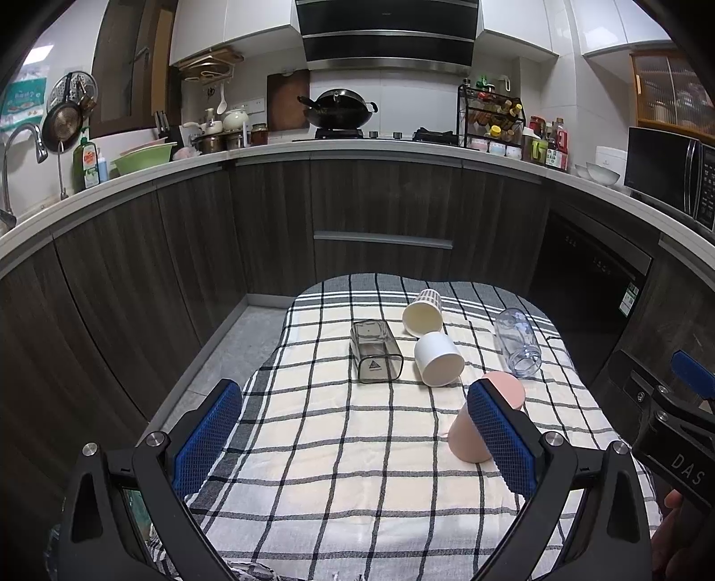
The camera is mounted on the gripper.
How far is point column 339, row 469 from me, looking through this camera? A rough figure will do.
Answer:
28 cm
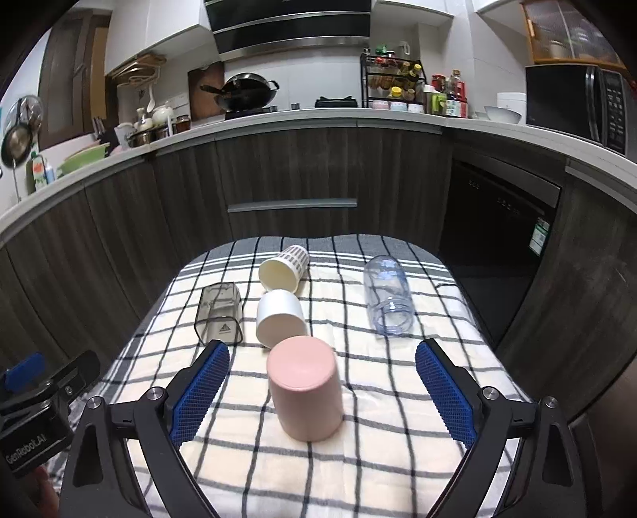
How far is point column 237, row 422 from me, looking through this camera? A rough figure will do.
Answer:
23 cm
